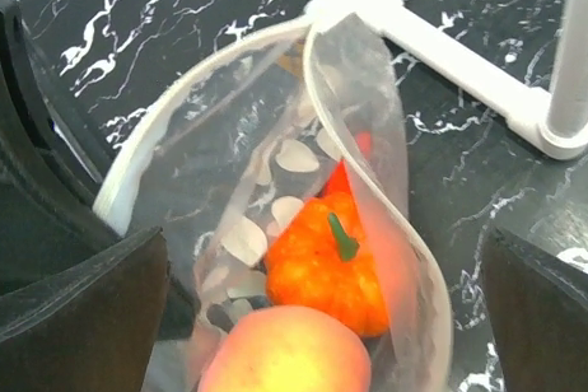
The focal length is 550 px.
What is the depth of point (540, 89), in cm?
36.3
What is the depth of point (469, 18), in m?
0.417
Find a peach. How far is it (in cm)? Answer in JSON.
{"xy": [287, 377], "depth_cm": 21.7}
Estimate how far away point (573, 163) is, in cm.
37.0
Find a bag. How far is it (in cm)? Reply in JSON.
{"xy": [223, 143], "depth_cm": 19.4}
